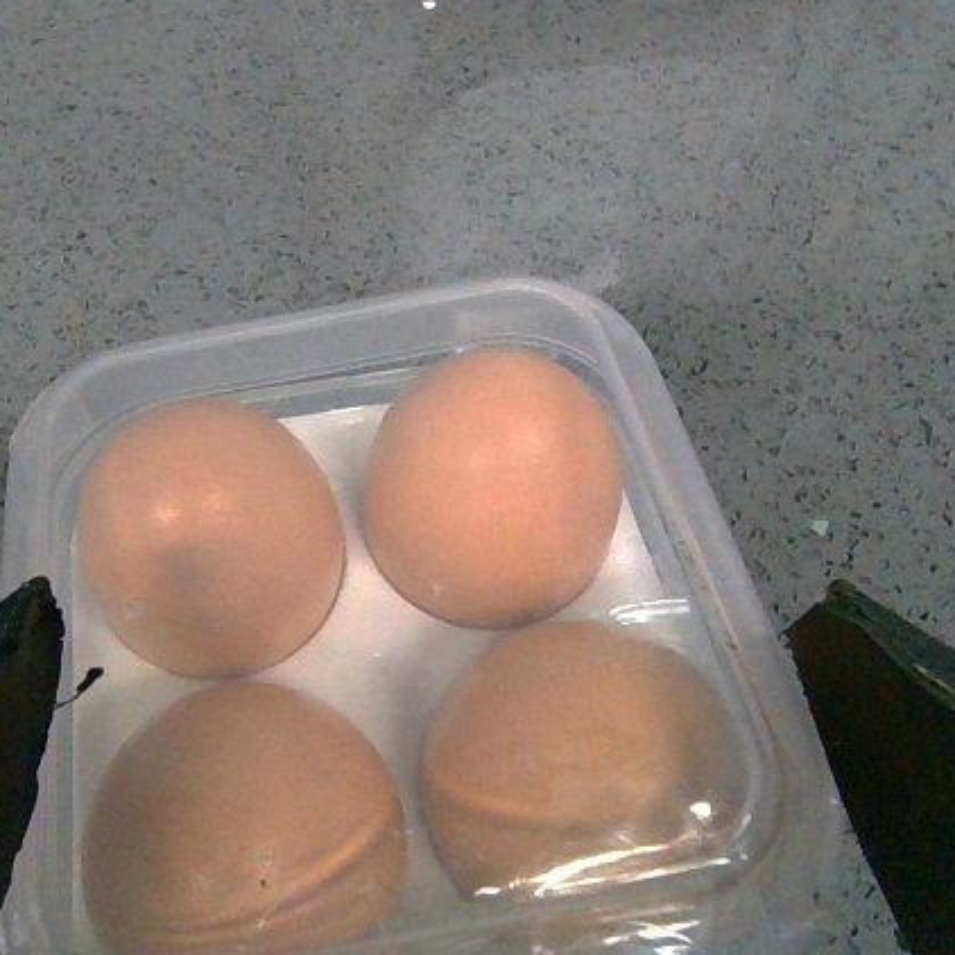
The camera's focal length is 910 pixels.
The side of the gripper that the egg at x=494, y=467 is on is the right.
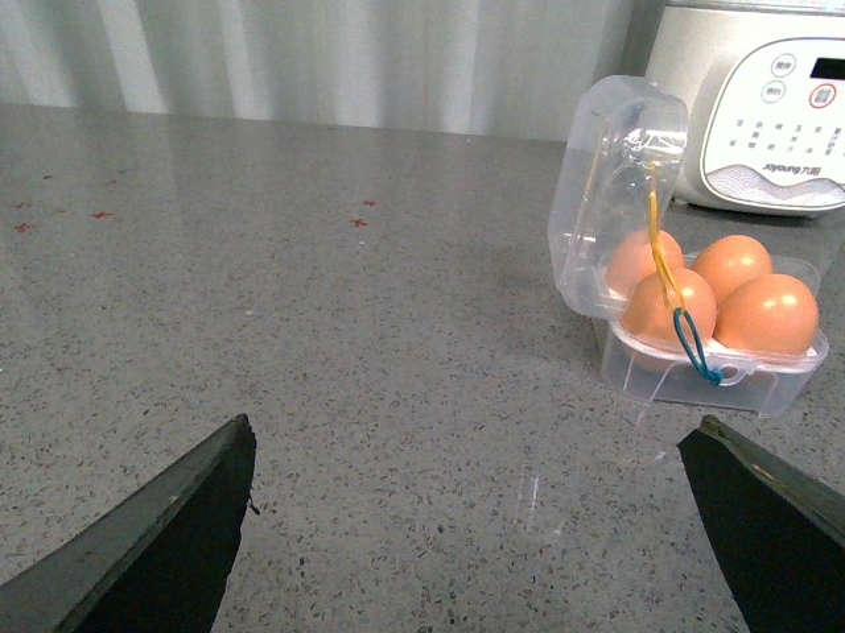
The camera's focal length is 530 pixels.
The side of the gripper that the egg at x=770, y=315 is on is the right.
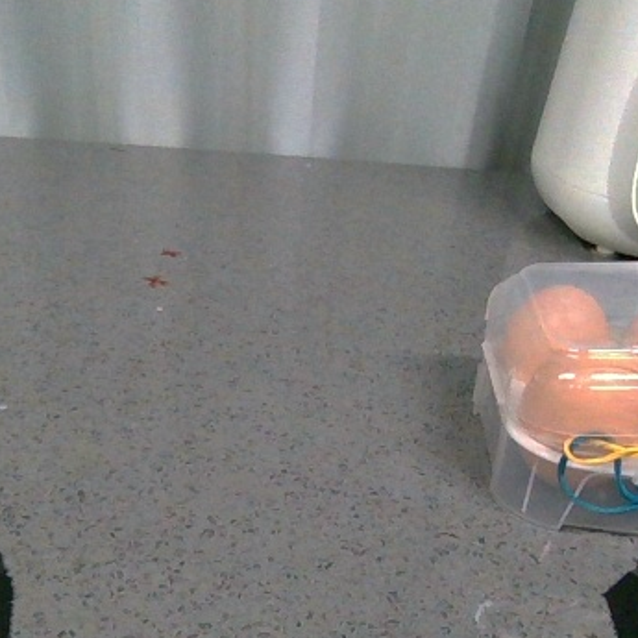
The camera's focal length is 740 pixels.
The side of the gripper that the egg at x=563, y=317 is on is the right.
